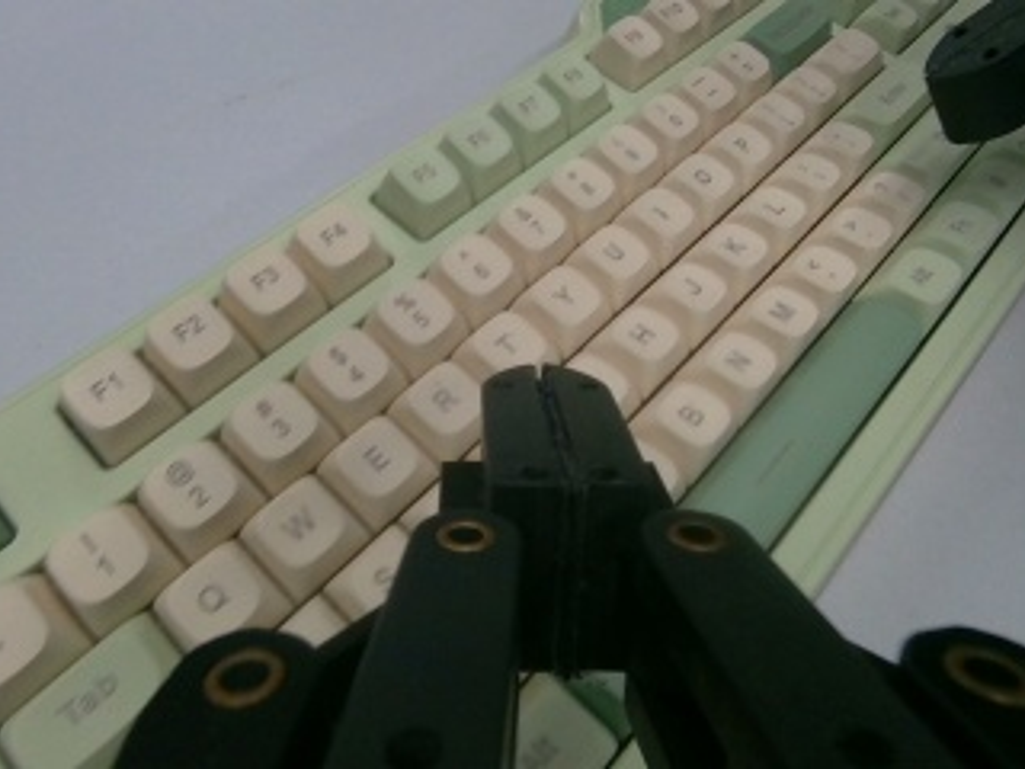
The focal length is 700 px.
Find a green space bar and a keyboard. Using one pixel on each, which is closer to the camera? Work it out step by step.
Green space bar: pixel (763, 475), depth ≈ 13.7 cm
Keyboard: pixel (696, 222), depth ≈ 17.5 cm
Compare the depths: 13.7 < 17.5
Closer to the camera: green space bar
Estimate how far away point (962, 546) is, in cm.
15.9
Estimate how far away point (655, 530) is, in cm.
6.9
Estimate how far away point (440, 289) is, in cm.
15.6
